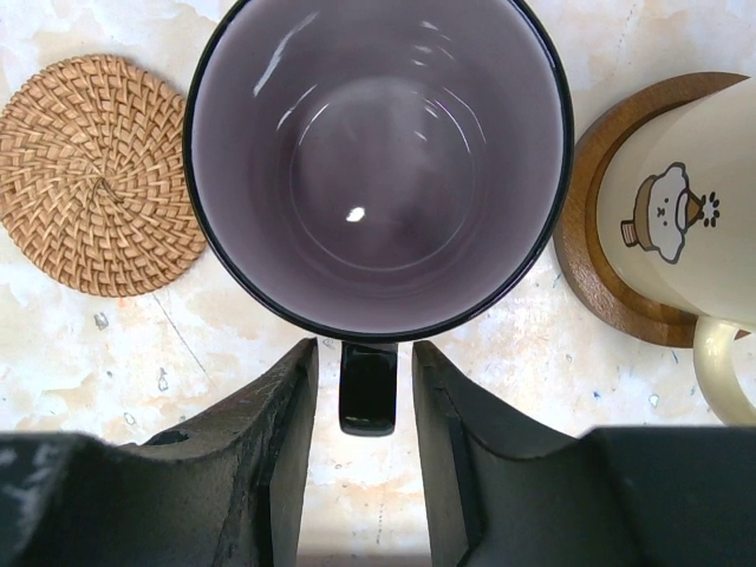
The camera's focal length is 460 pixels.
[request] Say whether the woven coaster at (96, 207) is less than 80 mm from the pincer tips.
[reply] nope
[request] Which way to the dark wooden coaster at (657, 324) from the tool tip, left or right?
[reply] right
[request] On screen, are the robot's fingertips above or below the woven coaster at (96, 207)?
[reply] below
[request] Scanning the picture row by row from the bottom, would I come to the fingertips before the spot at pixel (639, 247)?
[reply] yep
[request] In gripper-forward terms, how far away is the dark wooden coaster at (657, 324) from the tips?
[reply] 30 mm
